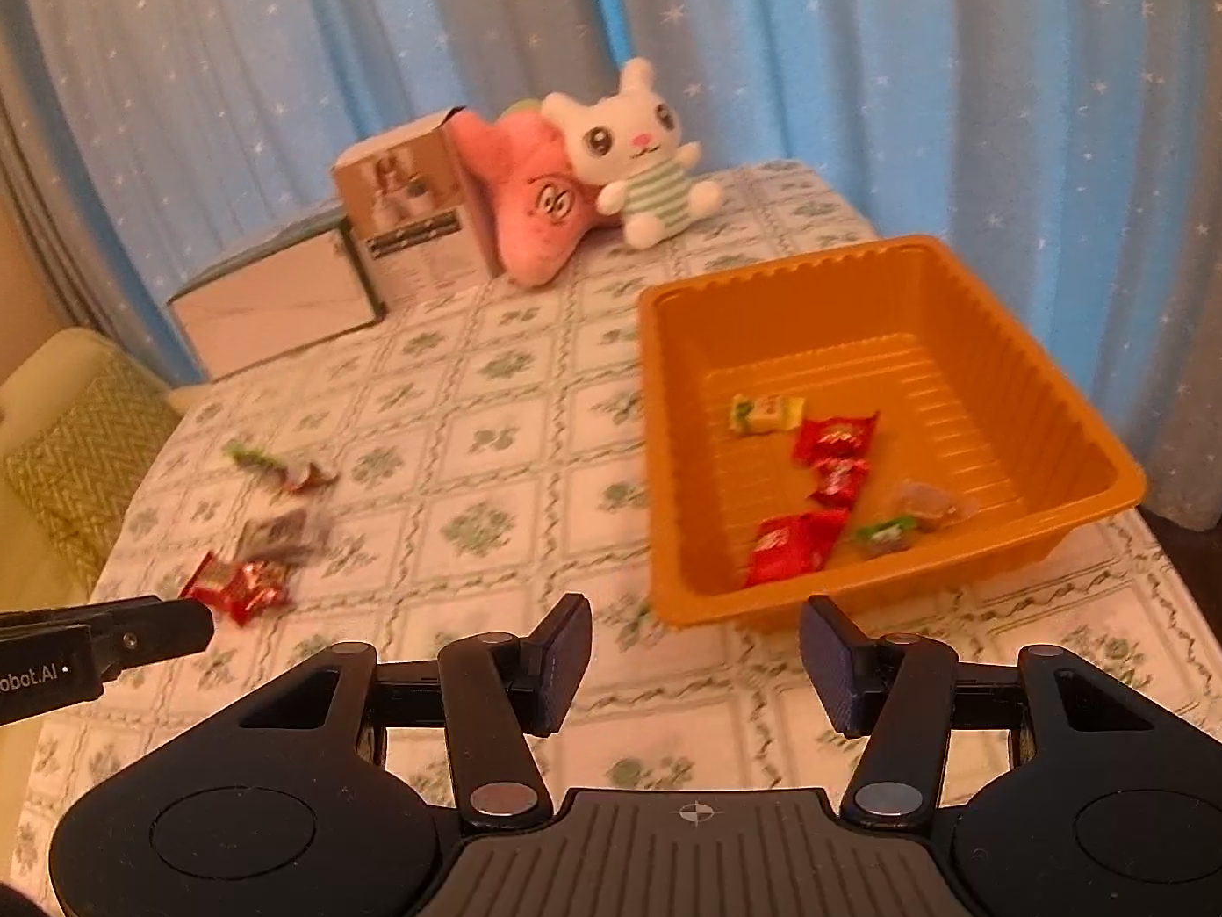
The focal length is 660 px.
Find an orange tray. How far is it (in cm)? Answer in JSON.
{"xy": [894, 329], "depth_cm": 44.9}
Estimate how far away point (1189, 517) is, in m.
1.036
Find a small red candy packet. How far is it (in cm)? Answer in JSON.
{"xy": [845, 436], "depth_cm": 35.8}
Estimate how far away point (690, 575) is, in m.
0.266
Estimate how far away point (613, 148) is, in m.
0.575
